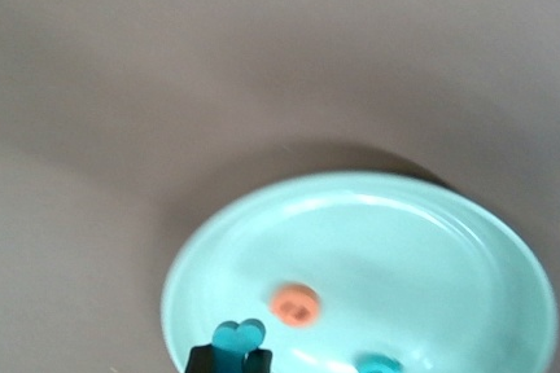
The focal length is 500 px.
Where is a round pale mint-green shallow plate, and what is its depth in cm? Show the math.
Location: (425, 284)
Edges: (174, 264), (555, 342)
Apparent span = √((555 - 174)² + (342 - 264)²) = 389 px
Physical span ≈ 19.0 cm
Depth = focal length × physical span / apparent span = 500 × 19.0 / 389 = 24.4 cm
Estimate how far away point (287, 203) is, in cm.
24.2
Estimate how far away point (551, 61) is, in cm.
20.5
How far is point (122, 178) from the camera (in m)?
0.26
